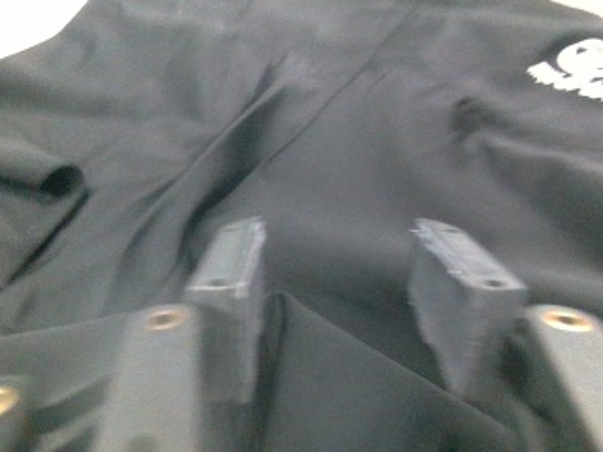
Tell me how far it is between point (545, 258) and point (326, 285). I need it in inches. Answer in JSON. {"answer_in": 3.1}
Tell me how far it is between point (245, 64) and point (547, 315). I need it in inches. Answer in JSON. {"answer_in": 7.4}
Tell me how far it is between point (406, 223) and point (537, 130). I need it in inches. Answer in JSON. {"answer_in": 3.1}
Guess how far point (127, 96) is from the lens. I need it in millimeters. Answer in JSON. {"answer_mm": 204}
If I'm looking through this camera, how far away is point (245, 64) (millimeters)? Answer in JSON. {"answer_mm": 214}
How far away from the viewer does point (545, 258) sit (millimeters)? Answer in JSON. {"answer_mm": 144}
